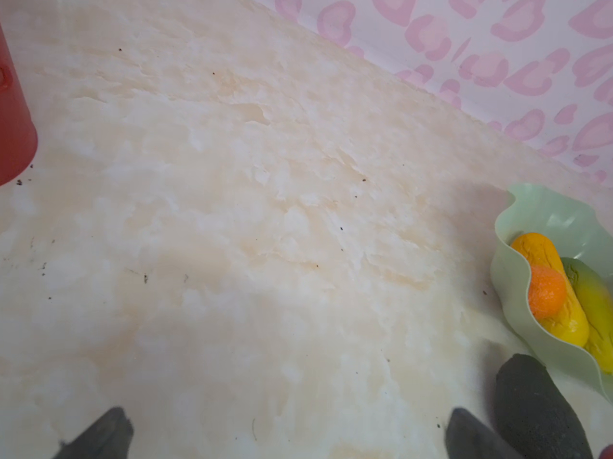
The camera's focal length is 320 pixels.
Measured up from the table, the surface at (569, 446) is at 2.2 inches.
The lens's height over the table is 8.7 inches.
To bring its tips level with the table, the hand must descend 4.7 inches.
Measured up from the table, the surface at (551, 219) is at 1.7 inches.
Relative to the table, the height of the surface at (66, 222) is 0.0 inches.
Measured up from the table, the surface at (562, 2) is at 6.1 inches.
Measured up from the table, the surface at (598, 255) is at 1.7 inches.
